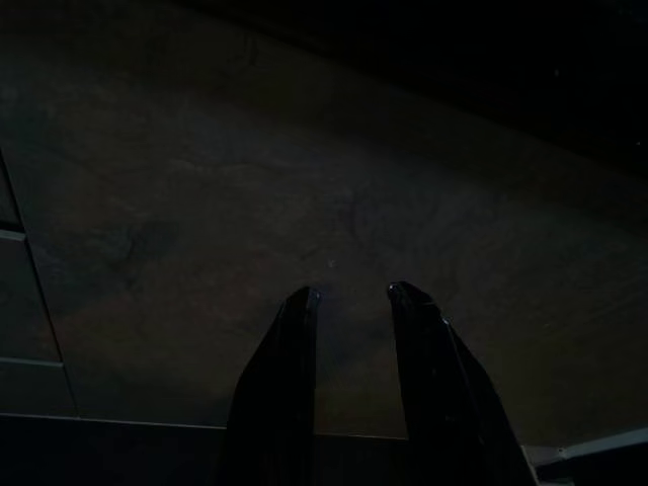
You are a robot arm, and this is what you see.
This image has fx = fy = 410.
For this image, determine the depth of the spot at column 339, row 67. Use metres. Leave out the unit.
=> 0.197
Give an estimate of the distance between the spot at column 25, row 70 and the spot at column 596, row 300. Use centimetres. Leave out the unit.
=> 46.9
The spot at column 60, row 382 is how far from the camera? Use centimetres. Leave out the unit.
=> 48.2
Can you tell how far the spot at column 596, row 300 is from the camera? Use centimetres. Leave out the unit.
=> 38.5
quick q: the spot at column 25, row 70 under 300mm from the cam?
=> yes
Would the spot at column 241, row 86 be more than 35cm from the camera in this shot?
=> no
